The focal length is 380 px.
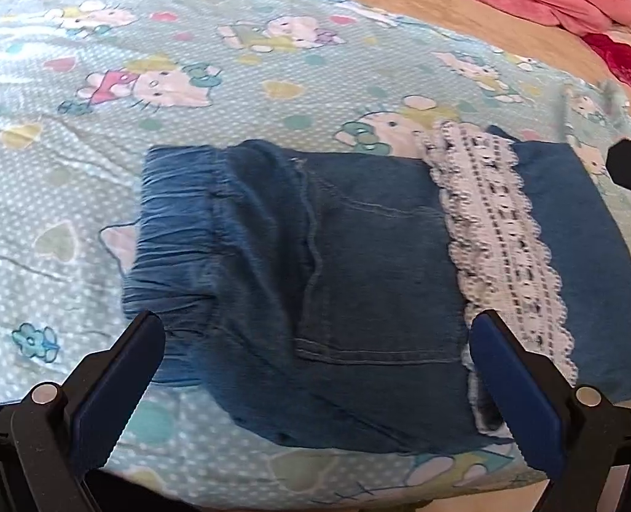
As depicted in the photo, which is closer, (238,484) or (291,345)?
(291,345)

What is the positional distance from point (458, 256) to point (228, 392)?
0.141m

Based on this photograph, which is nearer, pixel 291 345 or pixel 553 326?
pixel 291 345

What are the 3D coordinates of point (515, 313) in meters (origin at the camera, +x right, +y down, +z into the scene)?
(0.105, 0.033, 0.179)

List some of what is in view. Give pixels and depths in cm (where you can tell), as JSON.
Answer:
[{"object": "pants", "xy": [377, 276], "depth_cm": 18.2}, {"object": "white lace strip", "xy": [506, 239]}, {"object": "cartoon-cat sheet", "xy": [82, 141], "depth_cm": 21.3}]

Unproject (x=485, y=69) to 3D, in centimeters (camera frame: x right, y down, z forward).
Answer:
(22.2, -23.5, 41.0)

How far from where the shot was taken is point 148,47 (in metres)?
0.292

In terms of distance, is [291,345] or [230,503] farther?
[230,503]

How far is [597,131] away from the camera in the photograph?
401mm

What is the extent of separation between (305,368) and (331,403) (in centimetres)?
1.7

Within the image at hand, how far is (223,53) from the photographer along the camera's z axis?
0.306 meters

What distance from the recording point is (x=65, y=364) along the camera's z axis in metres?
0.145

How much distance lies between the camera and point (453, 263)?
0.200m

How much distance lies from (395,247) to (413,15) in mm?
455

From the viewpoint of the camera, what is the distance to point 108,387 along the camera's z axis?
0.245 feet

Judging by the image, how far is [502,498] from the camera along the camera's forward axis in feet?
1.782

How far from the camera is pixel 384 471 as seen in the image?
0.543 feet

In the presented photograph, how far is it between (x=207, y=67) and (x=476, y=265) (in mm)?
265
